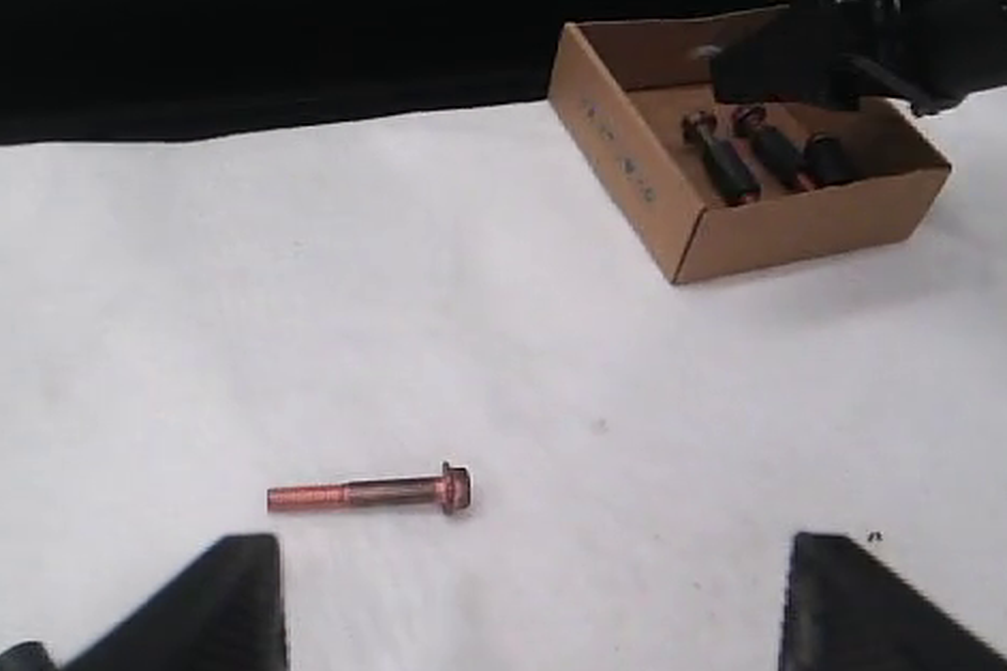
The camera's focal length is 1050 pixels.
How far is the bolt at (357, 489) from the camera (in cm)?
38.0
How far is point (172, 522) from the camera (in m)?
0.376
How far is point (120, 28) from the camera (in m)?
0.529
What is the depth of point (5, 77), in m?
0.525
